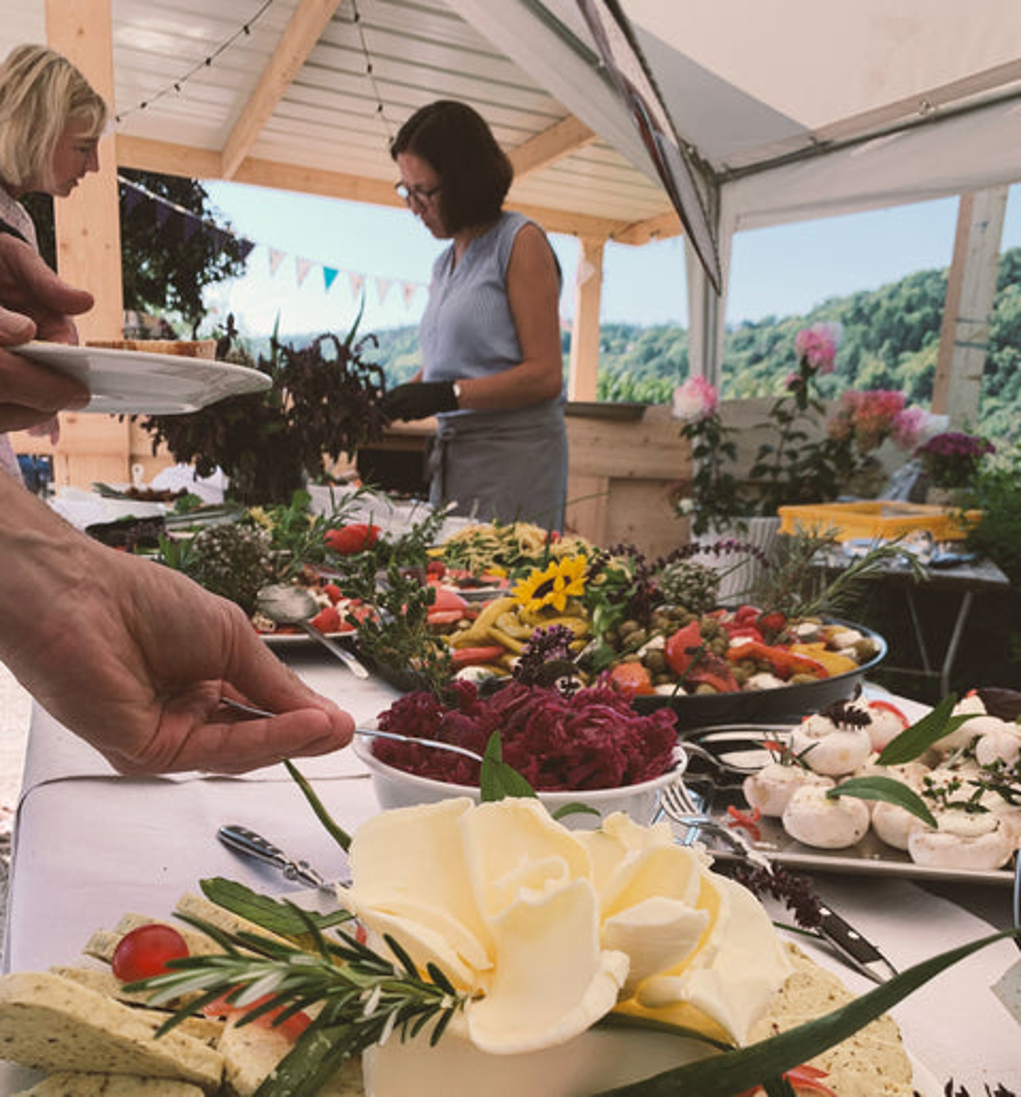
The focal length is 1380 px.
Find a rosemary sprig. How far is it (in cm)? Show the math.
Position in the image: (311, 981)
Edges: (132, 985), (456, 1010)
Span in pixels = sqrt((456 - 132)^2 + (1010 - 985)^2) = 325 px
Physical span: about 12.7 cm
Distance = focal length * physical span / span in pixels = 1380 * 12.7 / 325 = 53.9 cm
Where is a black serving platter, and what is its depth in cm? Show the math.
Position in the image: (766, 698)
Edges: (639, 711), (883, 657)
Span in pixels = sqrt((883 - 639)^2 + (711 - 657)^2) = 250 px
Physical span: about 19.8 cm
Distance = focal length * physical span / span in pixels = 1380 * 19.8 / 250 = 109.3 cm
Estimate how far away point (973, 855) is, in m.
0.827
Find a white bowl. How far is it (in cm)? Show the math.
Position in the image: (596, 800)
Edges: (375, 783), (656, 800)
Span in pixels = sqrt((656 - 375)^2 + (800 - 783)^2) = 282 px
Physical span: about 16.2 cm
Distance = focal length * physical span / span in pixels = 1380 * 16.2 / 282 = 79.3 cm
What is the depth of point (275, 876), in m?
0.850
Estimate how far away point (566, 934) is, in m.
0.536
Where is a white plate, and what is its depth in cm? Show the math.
Position in the image: (145, 379)
Edges: (15, 349), (266, 387)
Span in pixels = sqrt((266 - 15)^2 + (387 - 349)^2) = 254 px
Physical span: about 18.3 cm
Distance = focal length * physical span / span in pixels = 1380 * 18.3 / 254 = 99.4 cm
